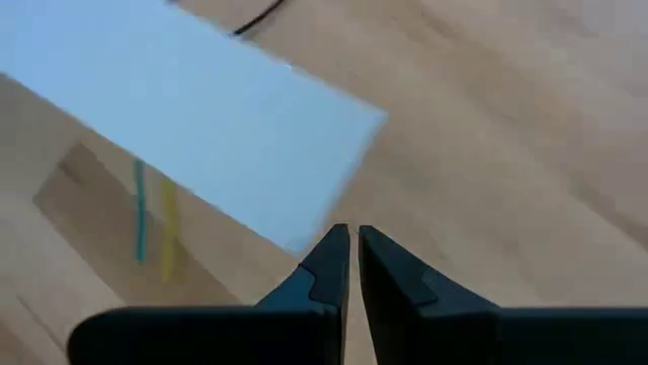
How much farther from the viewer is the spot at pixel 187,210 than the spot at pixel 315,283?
By about 9.4 cm.

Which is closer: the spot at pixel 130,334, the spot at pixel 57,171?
The nearer one is the spot at pixel 130,334.

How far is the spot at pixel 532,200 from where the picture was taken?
Estimated at 13.3 cm.

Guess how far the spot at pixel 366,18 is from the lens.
About 14.7 cm.

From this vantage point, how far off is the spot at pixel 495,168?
The camera is 13.6 cm from the spot at pixel 495,168.

